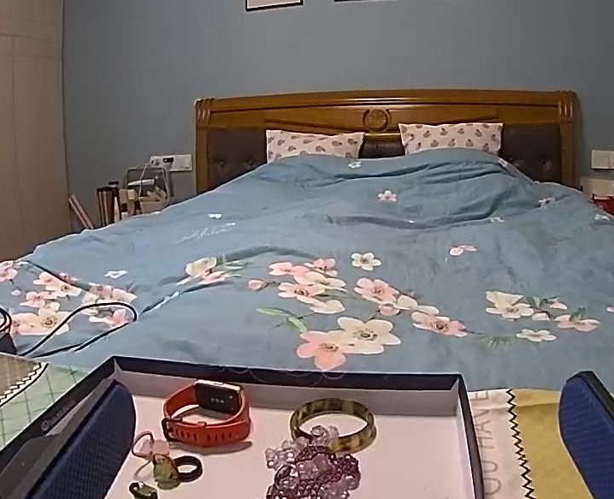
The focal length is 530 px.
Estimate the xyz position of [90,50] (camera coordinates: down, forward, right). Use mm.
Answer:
(-1143, 2720, -1278)

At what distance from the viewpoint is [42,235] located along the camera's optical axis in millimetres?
2734

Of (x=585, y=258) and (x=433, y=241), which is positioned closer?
(x=585, y=258)

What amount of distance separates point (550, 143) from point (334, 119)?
0.984m

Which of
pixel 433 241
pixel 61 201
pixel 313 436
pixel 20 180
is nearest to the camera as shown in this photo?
pixel 313 436

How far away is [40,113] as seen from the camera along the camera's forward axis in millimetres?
2649

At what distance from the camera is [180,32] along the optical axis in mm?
2558

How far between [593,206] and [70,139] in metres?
2.763

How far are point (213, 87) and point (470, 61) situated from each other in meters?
1.283

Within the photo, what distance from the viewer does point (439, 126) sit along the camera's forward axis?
7.066ft

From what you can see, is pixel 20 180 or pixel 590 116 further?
pixel 20 180

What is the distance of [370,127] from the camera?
231.4 centimetres

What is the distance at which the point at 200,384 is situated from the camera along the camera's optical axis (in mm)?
407

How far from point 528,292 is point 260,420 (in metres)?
0.710

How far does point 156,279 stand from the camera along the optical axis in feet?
3.613

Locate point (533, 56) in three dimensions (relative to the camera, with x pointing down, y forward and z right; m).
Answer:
(-0.892, 2.145, 1.032)

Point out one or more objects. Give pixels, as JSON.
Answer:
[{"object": "watch", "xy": [207, 412]}]

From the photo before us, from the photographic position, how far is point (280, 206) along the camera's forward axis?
1640 mm
